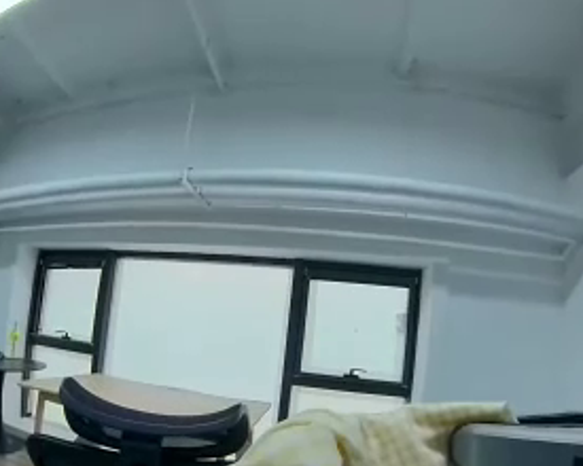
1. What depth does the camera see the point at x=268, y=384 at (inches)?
93.3 in or so.
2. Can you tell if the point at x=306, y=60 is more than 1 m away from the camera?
yes
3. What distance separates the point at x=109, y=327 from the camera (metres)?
Close to 2.680 m.
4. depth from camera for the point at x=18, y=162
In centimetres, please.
Looks like 294.9 cm.
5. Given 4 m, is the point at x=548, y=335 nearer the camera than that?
yes
